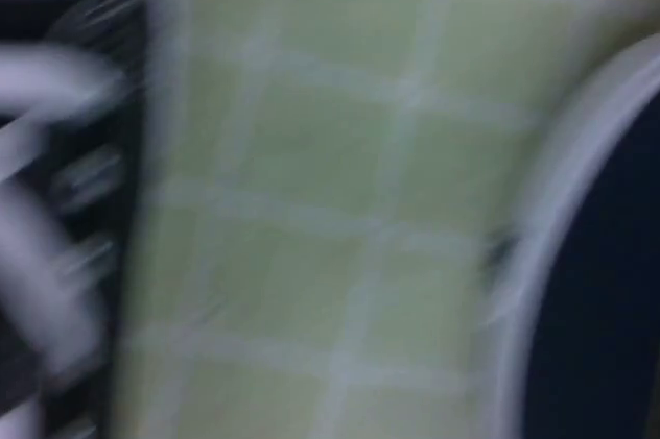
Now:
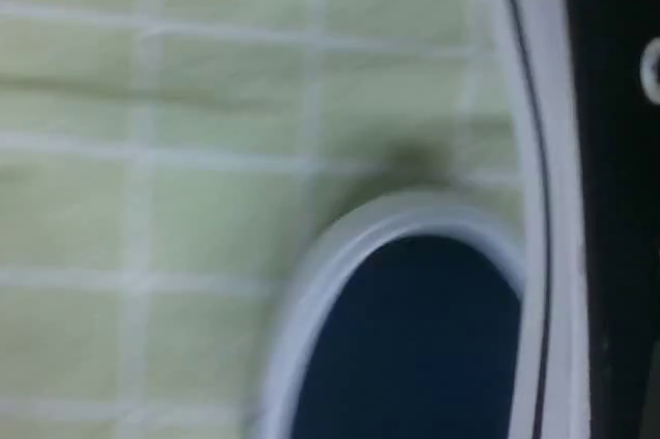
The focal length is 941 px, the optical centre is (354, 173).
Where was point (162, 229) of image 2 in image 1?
[455, 45]
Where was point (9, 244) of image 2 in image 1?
[314, 36]
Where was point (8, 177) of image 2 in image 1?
out of view
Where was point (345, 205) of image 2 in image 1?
[622, 48]
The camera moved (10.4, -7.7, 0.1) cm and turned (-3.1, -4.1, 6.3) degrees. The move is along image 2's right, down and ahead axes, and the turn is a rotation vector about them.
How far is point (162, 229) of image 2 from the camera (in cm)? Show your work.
Match in image 1: (455, 45)
Lens distortion: small
Corrected for the turn = (455, 45) rotated by (3.1, 4.1, -6.3) degrees = (507, -23)
Shift in x = 507 - 162 = 345 px
Pixels from centre = 507 - 354 = 153 px
Depth = (focal length * move right - pixels from centre * move ahead) / shift = (941 * 10.4 - 153 * 0.1) / 345 = (9786.4 - 15.3) / 345 = 9771.1 / 345 = 28.3 cm
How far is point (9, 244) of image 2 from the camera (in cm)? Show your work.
Match in image 1: (314, 36)
Lens distortion: small
Corrected for the turn = (314, 36) rotated by (3.1, 4.1, -6.3) degrees = (363, -15)
Shift in x = 363 - 9 = 354 px
Pixels from centre = 363 - 354 = 9 px
Depth = (focal length * move right - pixels from centre * move ahead) / shift = (941 * 10.4 - 9 * 0.1) / 354 = (9786.4 - 0.9) / 354 = 9785.5 / 354 = 27.6 cm
